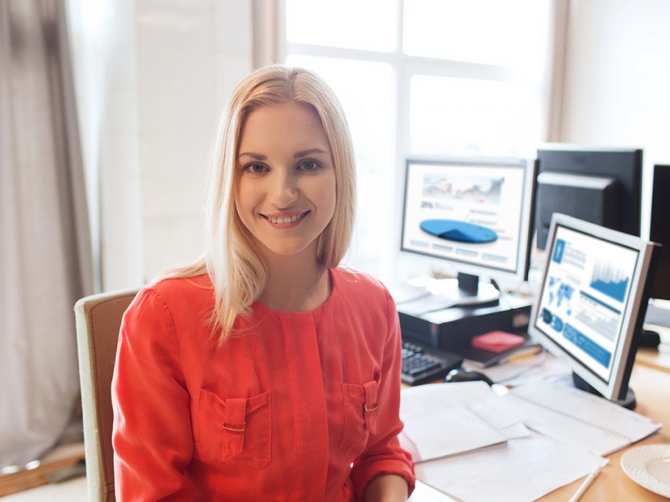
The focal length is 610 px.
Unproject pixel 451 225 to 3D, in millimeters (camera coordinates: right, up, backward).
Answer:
(367, 81, -1935)

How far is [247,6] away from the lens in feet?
7.56

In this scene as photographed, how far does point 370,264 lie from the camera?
3.08 metres

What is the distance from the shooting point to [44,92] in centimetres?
219

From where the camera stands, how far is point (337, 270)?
1.19 meters

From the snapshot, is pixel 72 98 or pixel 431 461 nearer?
pixel 431 461

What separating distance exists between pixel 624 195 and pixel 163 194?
1.48m

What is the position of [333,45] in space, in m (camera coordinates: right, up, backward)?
(-0.01, 0.92, -2.76)

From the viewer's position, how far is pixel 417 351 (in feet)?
5.56

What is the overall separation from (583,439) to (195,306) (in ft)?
2.69

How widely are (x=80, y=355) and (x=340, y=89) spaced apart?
207 centimetres

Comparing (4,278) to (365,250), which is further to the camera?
(365,250)

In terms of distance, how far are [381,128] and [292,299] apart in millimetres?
2114

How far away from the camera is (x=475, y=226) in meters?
1.86

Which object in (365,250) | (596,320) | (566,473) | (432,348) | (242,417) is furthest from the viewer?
(365,250)

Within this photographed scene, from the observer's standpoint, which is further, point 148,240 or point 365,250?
point 365,250

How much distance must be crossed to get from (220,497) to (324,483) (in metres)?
0.16

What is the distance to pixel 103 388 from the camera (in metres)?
1.02

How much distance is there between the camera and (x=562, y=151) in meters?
1.90

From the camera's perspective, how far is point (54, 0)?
2187 mm

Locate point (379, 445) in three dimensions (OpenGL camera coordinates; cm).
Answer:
(8, -36, -113)

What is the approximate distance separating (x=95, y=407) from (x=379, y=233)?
7.24ft

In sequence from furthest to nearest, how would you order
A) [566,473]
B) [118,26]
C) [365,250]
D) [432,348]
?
[365,250], [118,26], [432,348], [566,473]
